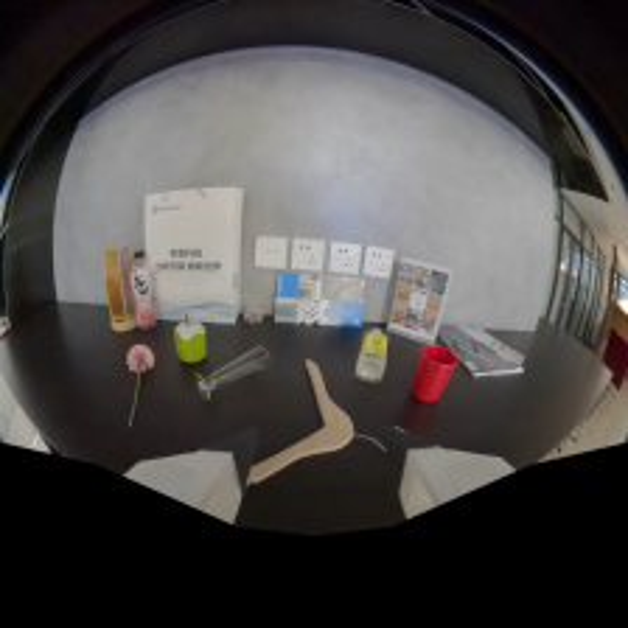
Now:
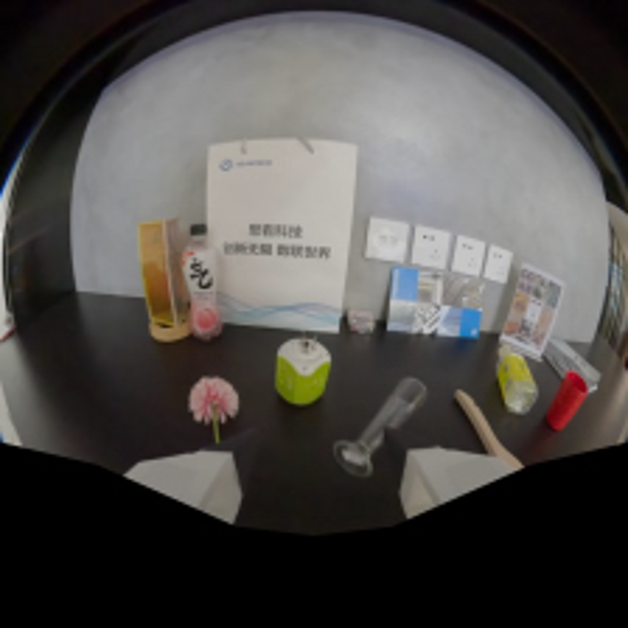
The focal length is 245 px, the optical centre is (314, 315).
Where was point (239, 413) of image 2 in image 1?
[154, 367]
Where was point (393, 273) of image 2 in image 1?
[277, 277]
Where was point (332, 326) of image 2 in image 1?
[229, 319]
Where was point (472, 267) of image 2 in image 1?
[349, 267]
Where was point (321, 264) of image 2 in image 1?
[215, 275]
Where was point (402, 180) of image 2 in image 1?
[282, 205]
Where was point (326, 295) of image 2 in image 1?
[221, 296]
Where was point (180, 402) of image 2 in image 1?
[124, 363]
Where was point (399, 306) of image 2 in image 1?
[283, 303]
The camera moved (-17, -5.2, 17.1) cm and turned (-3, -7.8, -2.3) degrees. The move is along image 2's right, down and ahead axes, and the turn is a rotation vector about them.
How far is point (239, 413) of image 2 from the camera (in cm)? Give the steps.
In image 1: (154, 367)
Lens distortion: too large to triangulate
Depth by eye: about 27.9 cm
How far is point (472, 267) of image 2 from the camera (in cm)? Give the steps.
In image 1: (349, 267)
Lens distortion: too large to triangulate
Depth by eye: about 47.3 cm
